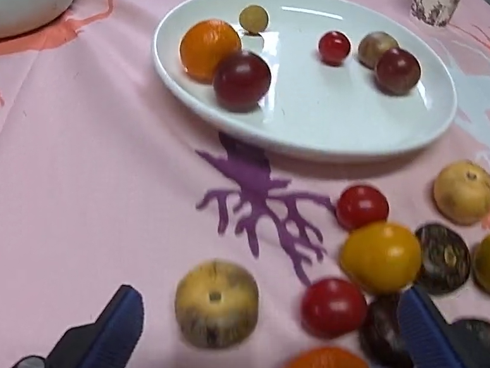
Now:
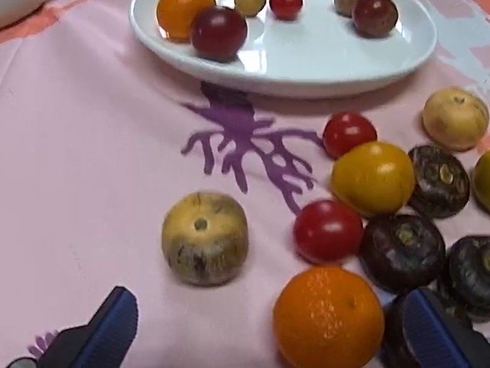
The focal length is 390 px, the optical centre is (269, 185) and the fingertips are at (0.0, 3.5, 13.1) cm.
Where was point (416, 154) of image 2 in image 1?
[424, 233]
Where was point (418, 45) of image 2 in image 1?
[437, 113]
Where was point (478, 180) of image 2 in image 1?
[479, 261]
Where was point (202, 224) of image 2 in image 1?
[216, 296]
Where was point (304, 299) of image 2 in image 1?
out of view
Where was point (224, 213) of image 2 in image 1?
[238, 287]
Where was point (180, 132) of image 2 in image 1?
[196, 187]
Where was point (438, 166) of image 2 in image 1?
[443, 247]
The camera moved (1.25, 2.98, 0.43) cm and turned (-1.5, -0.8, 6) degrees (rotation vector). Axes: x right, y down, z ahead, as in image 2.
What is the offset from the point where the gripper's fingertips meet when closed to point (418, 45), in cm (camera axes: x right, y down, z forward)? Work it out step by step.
Match in image 1: (437, 113)
Lens distortion: too large to triangulate
Depth by eye ≈ 28.7 cm
Right of the camera ≈ 12.1 cm
Down from the camera ≈ -11.4 cm
Offset = (right, down, depth) − fingertips = (12.1, -11.4, 28.7) − (0.0, 3.5, 13.1) = (12.1, -14.9, 15.6) cm
Between the fingers? no
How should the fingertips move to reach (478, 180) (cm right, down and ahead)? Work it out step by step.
Match in image 1: (479, 261)
Lens distortion: too large to triangulate
Depth by eye ≈ 20.3 cm
Right of the camera ≈ 12.1 cm
Down from the camera ≈ -0.2 cm
Offset = (right, down, depth) − fingertips = (12.1, -0.2, 20.3) − (0.0, 3.5, 13.1) = (12.1, -3.7, 7.2) cm
Between the fingers? no
